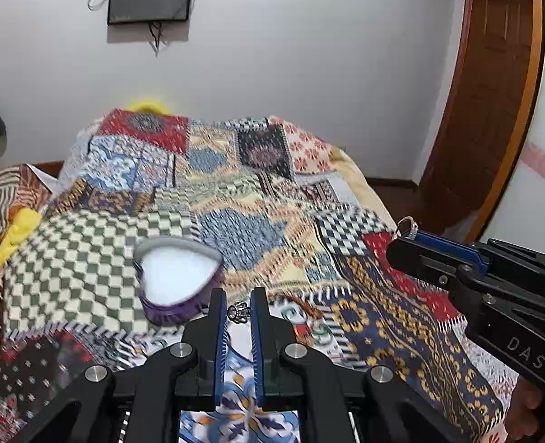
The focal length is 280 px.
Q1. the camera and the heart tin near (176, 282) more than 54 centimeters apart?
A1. no

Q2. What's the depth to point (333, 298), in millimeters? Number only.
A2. 281

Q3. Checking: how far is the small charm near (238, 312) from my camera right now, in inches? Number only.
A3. 9.7

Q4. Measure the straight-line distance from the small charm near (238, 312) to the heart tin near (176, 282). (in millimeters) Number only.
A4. 74

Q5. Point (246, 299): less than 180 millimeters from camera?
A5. no

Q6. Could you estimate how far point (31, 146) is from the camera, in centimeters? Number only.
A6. 108.9

